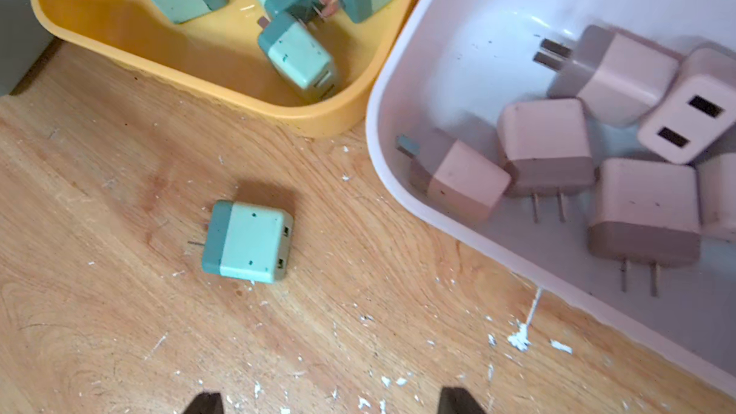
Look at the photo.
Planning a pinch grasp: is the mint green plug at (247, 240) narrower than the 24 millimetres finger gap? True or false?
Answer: False.
